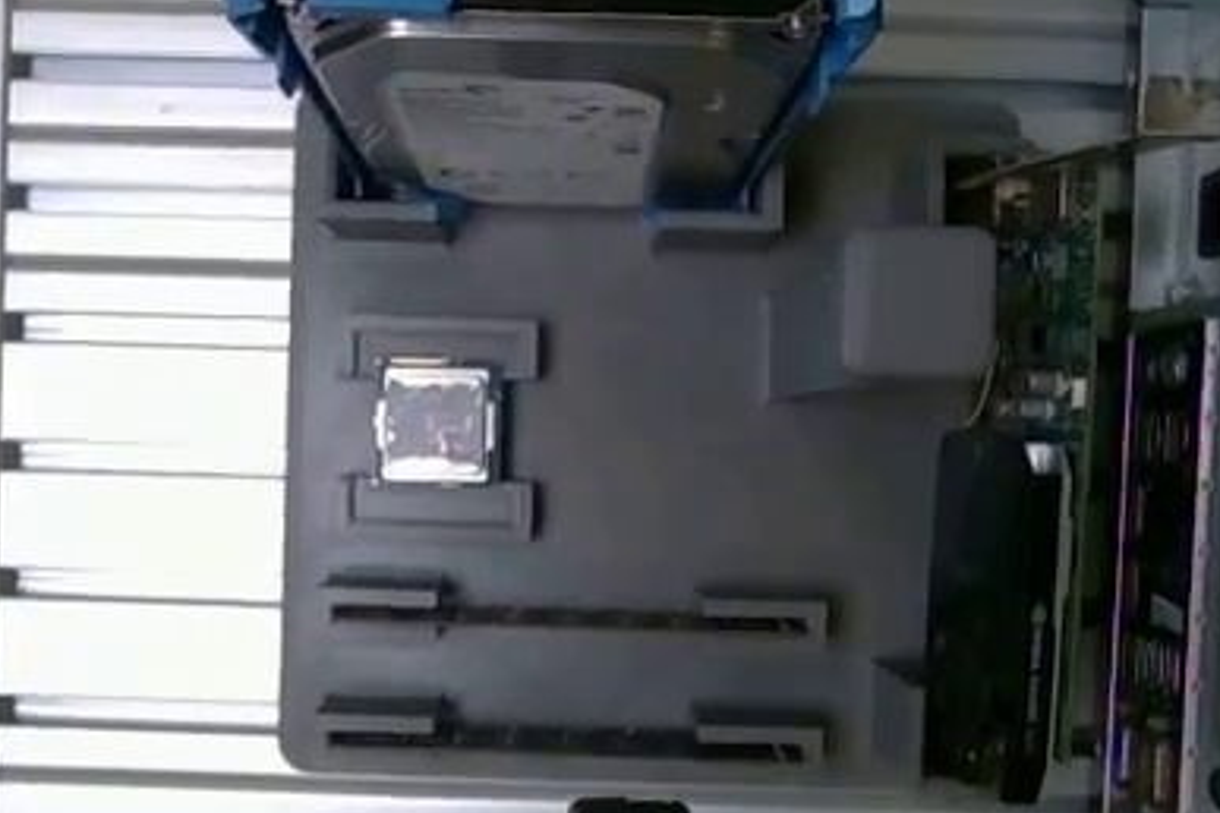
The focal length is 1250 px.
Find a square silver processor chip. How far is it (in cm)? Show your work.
Pixel: (439, 411)
Edge pixels: (376, 423), (496, 423)
Apparent size = 496 - 376 = 120 px
True size ≈ 3.4 cm
Depth = focal length · true size / apparent size = 1250 · 3.4 / 120 = 35.4 cm
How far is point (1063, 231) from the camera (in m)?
0.30
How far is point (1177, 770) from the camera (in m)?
0.33
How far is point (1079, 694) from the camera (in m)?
0.38
